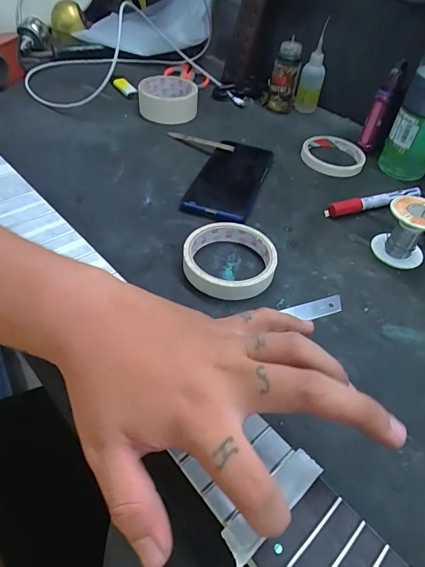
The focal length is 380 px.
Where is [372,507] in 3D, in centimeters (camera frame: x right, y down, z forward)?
(10.3, 14.5, 24.7)

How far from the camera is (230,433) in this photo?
19.1cm

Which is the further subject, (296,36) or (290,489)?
(296,36)

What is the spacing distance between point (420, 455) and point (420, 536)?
0.170 feet

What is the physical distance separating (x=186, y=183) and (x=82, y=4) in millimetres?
809

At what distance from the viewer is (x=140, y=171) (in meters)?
0.492

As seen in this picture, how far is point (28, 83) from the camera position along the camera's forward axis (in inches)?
24.64

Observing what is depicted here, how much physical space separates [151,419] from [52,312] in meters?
0.084

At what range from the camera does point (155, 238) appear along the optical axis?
0.408 meters

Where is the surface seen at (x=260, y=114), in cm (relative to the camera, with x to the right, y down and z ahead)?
(8.1, -28.9, 65.2)

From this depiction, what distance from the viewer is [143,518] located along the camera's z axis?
7.40 inches

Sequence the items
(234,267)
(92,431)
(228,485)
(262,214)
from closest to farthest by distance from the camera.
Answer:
(228,485) < (92,431) < (234,267) < (262,214)

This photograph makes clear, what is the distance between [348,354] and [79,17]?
80.4 centimetres

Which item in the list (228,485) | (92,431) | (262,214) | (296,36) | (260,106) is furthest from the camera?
(260,106)

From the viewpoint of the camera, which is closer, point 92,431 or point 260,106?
point 92,431

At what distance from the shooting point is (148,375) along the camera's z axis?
20.5 centimetres

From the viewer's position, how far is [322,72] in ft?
2.021

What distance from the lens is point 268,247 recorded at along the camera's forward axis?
382 mm

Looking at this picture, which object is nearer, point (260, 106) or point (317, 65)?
point (317, 65)

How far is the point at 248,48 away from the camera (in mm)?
673

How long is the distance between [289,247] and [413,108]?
0.253 metres

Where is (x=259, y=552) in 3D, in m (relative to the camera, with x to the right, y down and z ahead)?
(0.025, 0.141, 0.200)

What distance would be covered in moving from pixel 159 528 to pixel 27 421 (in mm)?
360
